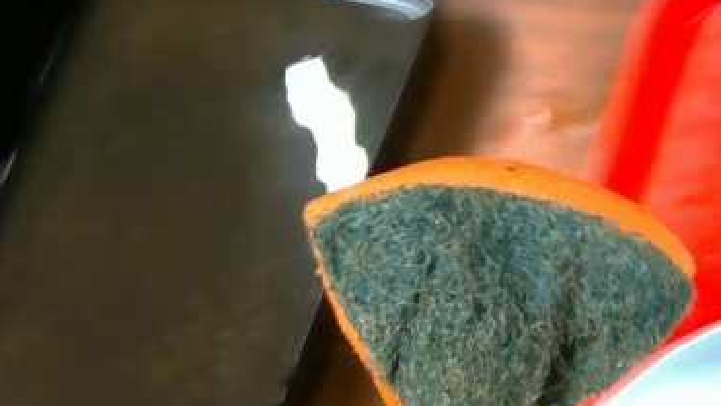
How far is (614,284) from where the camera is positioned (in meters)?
0.081

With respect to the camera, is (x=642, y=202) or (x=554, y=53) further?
(x=554, y=53)

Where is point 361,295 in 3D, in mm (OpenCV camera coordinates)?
(0, 12, 86)

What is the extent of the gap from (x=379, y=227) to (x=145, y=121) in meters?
0.212

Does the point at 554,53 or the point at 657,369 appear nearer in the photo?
the point at 657,369

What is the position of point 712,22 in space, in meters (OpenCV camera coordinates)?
(0.117, -0.060, 0.196)

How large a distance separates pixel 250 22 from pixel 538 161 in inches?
5.13

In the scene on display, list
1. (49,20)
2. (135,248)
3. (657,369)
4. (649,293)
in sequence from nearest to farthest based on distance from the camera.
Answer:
(649,293) < (657,369) < (135,248) < (49,20)

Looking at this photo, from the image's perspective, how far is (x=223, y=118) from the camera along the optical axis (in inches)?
10.30

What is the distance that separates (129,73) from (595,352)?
0.819 feet

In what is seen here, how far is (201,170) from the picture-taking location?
261 millimetres

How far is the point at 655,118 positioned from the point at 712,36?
3.4 cm

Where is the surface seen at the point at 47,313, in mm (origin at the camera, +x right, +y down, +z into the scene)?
(-123, 45, 275)

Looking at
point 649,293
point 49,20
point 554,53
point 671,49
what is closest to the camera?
point 649,293

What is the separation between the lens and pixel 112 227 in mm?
272

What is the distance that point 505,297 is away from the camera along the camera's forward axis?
0.264 feet

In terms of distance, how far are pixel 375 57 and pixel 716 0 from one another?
0.121 metres

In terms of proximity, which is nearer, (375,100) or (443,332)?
(443,332)

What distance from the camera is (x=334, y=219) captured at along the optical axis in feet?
0.293

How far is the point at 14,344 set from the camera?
0.277 meters

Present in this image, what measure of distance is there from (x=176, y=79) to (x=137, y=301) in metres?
0.090

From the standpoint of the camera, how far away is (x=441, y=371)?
79 mm

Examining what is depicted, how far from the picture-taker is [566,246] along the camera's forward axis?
0.268 feet
